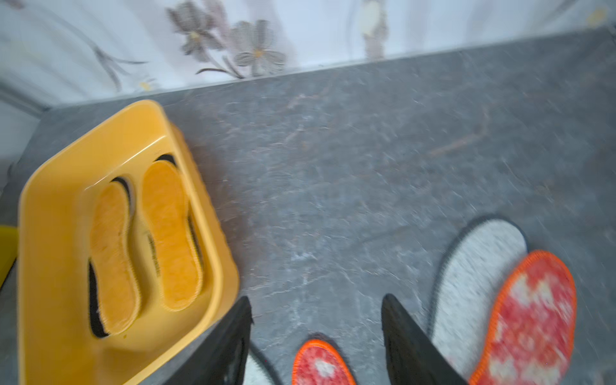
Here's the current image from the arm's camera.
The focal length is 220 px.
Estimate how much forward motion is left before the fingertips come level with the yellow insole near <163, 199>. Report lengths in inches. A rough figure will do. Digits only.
9

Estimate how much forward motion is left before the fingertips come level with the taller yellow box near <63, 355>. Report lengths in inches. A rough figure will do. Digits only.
3

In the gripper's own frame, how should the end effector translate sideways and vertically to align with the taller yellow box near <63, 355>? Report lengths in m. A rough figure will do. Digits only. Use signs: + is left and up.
+0.31, -0.20

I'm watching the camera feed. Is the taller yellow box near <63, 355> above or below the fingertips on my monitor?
below

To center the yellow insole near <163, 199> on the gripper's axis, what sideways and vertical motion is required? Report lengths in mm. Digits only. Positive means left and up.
+231, -77

